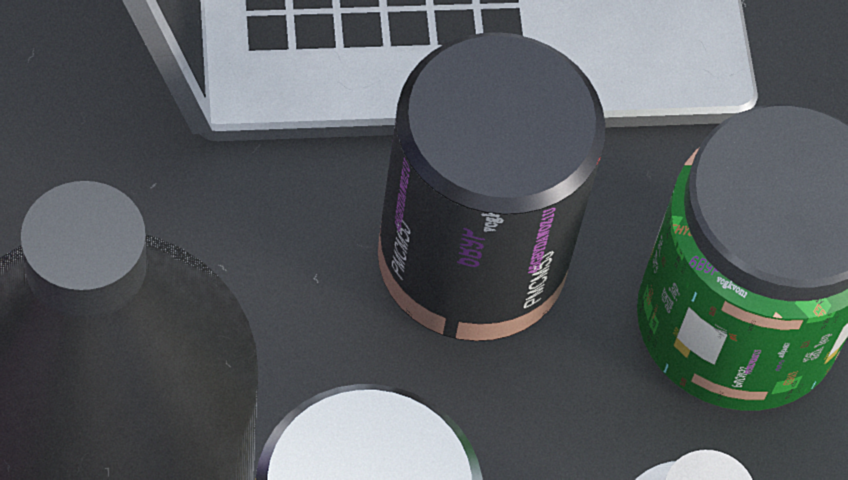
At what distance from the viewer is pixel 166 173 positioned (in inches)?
37.70

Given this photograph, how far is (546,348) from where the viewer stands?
3.068 feet

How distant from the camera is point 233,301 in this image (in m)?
0.671

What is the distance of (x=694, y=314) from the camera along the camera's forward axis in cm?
87.8

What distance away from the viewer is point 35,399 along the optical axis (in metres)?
0.621

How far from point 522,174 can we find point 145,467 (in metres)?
0.247

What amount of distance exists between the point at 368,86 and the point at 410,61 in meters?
0.021

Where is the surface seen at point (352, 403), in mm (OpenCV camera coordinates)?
(-23, 53, 797)

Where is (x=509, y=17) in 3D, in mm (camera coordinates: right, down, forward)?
(35, -90, 989)

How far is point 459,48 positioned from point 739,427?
0.610 feet

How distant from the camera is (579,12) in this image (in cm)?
99.4

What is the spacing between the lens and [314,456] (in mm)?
788

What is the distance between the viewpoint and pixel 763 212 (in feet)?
2.786

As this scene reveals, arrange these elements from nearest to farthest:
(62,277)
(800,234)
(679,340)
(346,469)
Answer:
(62,277)
(346,469)
(800,234)
(679,340)

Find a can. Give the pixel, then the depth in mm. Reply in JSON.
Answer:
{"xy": [488, 184], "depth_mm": 840}

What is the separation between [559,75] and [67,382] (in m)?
0.299

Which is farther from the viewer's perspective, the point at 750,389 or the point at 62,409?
the point at 750,389

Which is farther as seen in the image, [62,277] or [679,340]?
[679,340]
